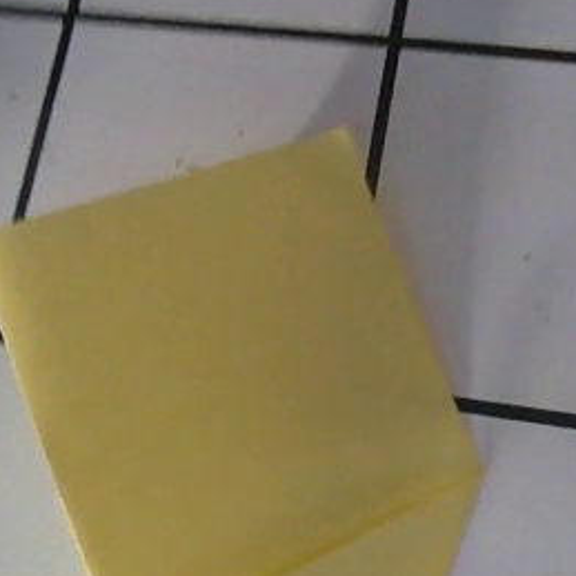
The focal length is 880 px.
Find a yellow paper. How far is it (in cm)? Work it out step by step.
Position in the image: (261, 457)
Edges: (87, 558), (474, 456)
Apparent span = sqrt((474 - 87)^2 + (558 - 456)^2) = 400 px
Actual span: about 9.6 cm
Distance = focal length * actual span / apparent span = 880 * 9.6 / 400 = 21.1 cm
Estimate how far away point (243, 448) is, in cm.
21.1
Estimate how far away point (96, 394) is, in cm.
20.0
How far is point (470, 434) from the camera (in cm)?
22.4
